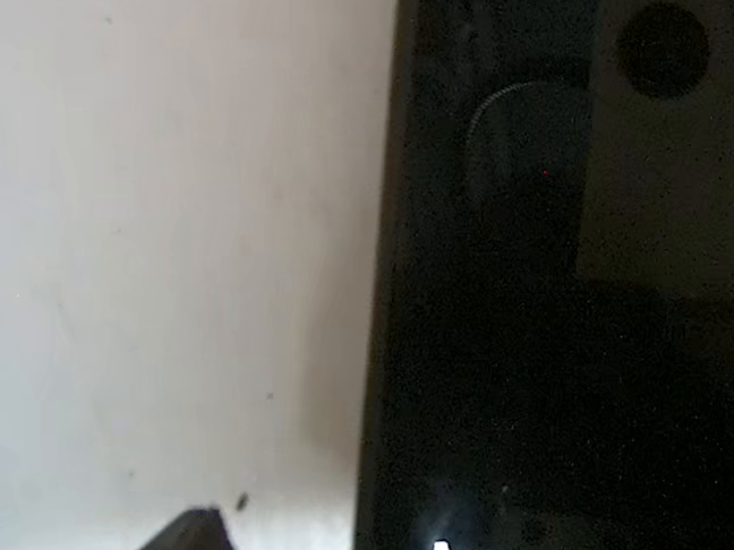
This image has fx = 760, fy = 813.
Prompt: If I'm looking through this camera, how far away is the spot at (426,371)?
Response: 110 millimeters

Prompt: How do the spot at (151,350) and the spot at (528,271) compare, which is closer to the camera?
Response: the spot at (528,271)

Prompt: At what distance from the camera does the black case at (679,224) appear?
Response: 95 millimeters

